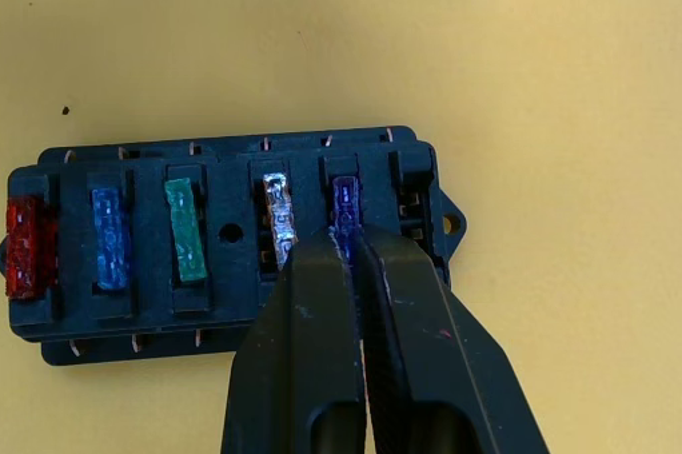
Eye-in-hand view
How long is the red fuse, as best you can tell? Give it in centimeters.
2
